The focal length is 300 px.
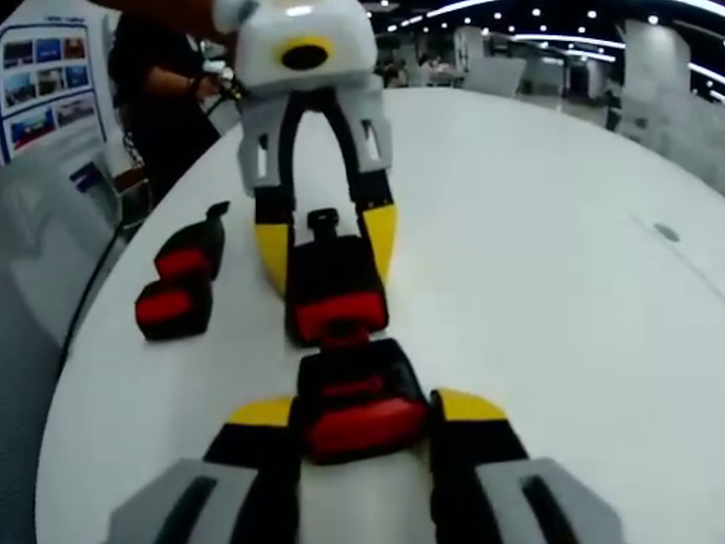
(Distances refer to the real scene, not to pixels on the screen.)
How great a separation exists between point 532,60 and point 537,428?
6271mm

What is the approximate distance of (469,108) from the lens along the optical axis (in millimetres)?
759

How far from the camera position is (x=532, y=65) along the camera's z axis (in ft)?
12.720

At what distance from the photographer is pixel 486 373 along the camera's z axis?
5.23 inches

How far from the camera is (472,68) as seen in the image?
130.4cm

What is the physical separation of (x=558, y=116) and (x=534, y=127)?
36.4cm

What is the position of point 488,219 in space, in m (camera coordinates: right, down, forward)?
(0.112, -0.046, 0.246)

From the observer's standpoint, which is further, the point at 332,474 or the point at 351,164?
the point at 351,164

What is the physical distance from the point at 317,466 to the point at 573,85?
6.269 meters

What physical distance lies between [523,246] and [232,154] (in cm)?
56.6

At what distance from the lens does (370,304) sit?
146mm

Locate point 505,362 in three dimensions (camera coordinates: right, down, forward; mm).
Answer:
(73, 47, 136)

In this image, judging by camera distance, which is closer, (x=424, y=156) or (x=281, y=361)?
(x=281, y=361)

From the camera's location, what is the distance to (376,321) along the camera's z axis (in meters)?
0.151

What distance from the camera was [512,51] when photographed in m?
3.932

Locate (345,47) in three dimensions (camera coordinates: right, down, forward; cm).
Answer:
(-0.6, -8.9, 9.4)

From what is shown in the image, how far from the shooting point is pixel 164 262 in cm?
18.5

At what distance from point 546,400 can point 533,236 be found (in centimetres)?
15.1

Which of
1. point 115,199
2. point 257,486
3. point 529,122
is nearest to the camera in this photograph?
point 257,486

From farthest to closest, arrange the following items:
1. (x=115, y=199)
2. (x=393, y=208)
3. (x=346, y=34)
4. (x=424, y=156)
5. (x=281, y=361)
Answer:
1. (x=115, y=199)
2. (x=424, y=156)
3. (x=393, y=208)
4. (x=281, y=361)
5. (x=346, y=34)

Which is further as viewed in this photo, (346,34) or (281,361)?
(281,361)

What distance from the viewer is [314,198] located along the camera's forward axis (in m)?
0.310
